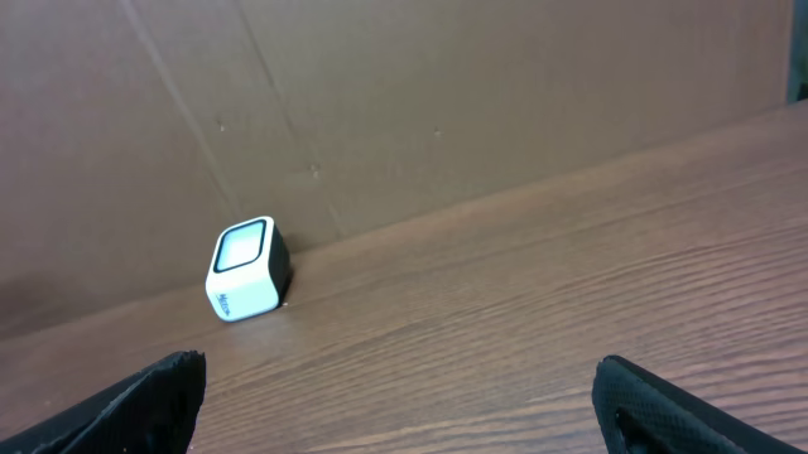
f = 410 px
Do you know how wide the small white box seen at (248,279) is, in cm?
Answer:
11.2 cm or so.
